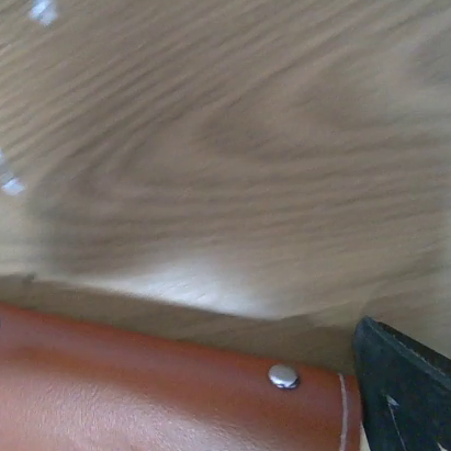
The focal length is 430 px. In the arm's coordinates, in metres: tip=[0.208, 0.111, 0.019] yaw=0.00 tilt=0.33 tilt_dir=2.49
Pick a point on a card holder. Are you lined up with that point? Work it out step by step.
Card holder: pixel (166, 397)
Spot straight below the gripper: (182, 321)
Error right in the image ~ 0.000 m
Error up in the image ~ -0.010 m
Image right, in the arm's axes = (cos(yaw), sin(yaw)) = (cos(0.00), sin(0.00)) = (1.000, 0.000)
Image up, in the arm's axes = (-sin(yaw), cos(yaw)) = (0.000, 1.000)
Move = error right * image right + error up * image up = 0.000 * (1.000, 0.000) + (-0.010) * (0.000, 1.000) = (0.000, -0.010) m
Target = tip + move = (0.208, 0.111) + (0.000, -0.010) = (0.208, 0.101) m
Length of the move = sqrt(0.000**2 + (-0.010)**2) = 0.010 m
Lined up (within 0.02 m)? 0.010 < 0.02, so yes
